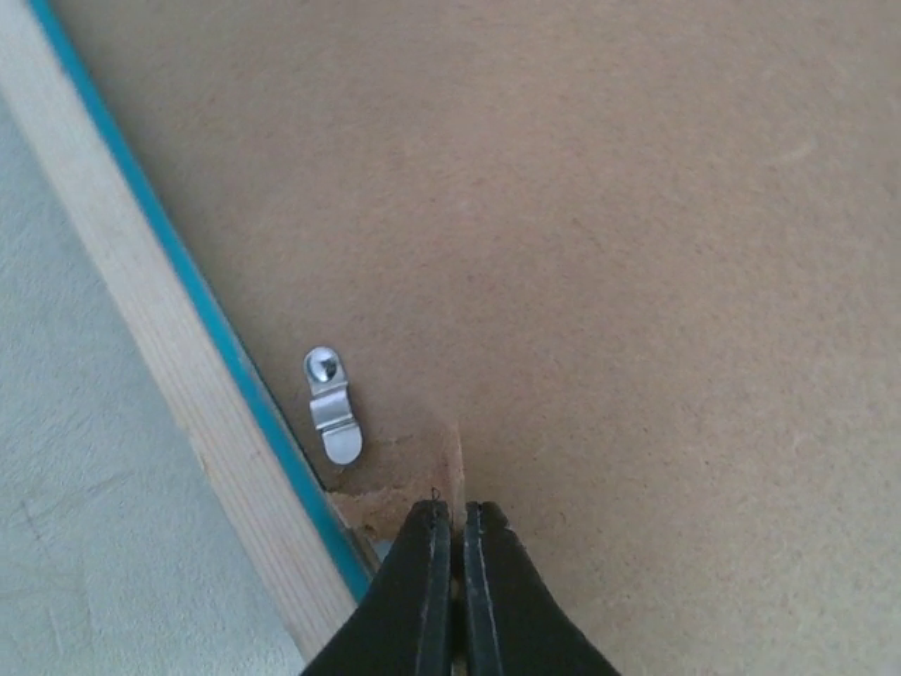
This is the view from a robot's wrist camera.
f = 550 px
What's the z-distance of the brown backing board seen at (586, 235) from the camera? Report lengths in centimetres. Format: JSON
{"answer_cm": 11.3}
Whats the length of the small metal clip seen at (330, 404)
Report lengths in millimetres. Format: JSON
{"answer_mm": 24}
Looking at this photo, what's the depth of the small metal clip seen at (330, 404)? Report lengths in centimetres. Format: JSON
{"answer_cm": 10.8}
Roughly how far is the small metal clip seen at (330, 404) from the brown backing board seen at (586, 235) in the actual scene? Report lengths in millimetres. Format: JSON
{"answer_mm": 62}
